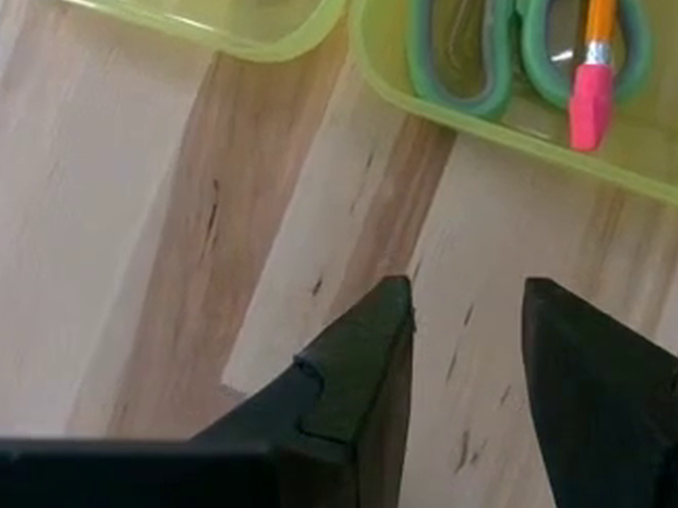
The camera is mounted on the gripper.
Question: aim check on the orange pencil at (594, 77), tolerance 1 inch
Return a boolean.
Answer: false

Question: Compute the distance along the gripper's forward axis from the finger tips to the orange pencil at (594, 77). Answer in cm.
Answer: About 10.4 centimeters.

